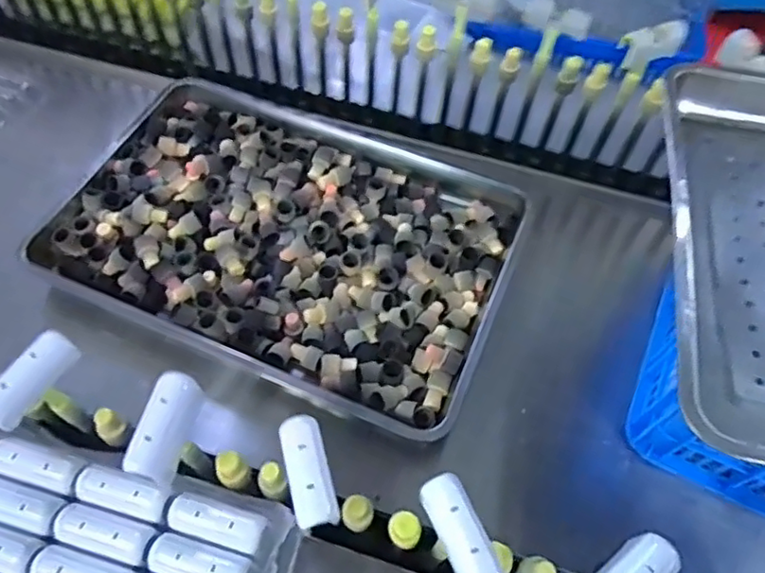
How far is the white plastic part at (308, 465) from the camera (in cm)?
42.5
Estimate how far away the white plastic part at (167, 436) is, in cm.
45.3
